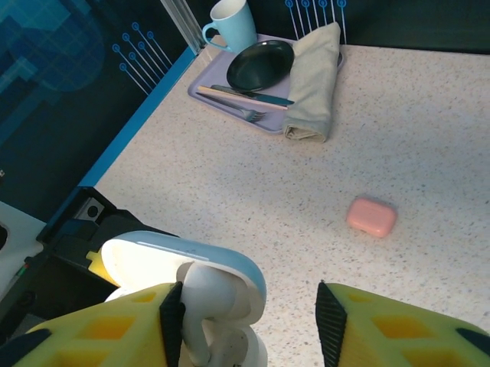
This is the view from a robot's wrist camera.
I need the earbud at the closed salmon-pink case at x=372, y=216. Do I move it left or right in the picture?
A. right
B. left
=> A
Which way across the photo must the closed salmon-pink case at x=372, y=216 be dragged so that it reaches the lid? Choose right or left.
A. right
B. left
=> B
if the fingers only open to 40 millimeters, is the closed salmon-pink case at x=372, y=216 narrow enough for them?
A. Yes
B. No
=> B
